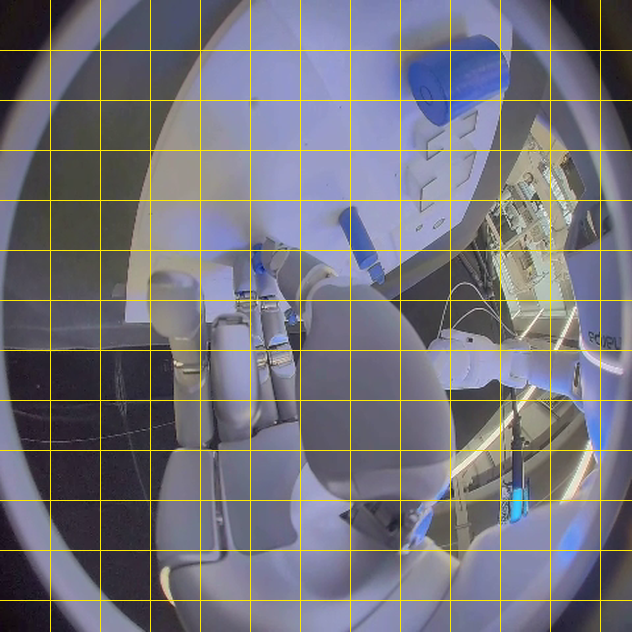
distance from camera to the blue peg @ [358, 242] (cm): 12
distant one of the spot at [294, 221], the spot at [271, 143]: spot at [294, 221]
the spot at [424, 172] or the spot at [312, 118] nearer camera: spot at [312, 118]
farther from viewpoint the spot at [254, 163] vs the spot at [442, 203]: spot at [442, 203]
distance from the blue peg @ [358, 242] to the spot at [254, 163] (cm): 8
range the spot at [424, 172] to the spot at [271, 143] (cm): 12
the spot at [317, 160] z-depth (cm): 9
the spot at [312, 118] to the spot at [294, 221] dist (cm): 7
